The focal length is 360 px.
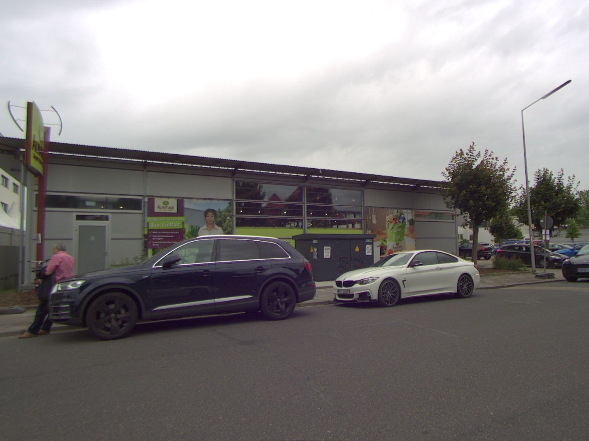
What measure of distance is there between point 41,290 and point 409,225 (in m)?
18.9

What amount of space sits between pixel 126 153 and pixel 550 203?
25.9m

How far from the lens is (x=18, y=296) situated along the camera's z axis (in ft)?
32.7

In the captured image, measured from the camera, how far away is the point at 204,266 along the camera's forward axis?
6851 millimetres

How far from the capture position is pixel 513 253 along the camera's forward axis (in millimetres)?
19464

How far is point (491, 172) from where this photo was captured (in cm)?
1950

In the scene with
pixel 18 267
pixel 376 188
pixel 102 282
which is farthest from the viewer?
pixel 376 188

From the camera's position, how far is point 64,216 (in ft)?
45.6

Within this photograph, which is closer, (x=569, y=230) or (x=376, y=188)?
(x=376, y=188)

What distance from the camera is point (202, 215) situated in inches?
634

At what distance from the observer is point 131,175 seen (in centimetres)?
1498

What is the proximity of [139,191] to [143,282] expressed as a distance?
9820mm

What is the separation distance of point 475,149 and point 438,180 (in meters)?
2.37

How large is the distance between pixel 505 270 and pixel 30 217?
20691mm

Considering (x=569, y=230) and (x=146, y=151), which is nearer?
(x=146, y=151)

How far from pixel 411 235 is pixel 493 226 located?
105 ft

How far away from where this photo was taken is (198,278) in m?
6.74

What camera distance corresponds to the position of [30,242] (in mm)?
13361

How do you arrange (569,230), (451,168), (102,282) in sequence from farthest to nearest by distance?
(569,230)
(451,168)
(102,282)

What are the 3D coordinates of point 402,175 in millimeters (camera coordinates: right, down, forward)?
(5967, -2374, 19859)

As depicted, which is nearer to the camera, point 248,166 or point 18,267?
point 18,267

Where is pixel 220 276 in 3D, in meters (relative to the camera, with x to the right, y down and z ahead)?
(-1.39, 1.02, 6.85)

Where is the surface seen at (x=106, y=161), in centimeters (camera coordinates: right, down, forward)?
(-744, -224, 1461)
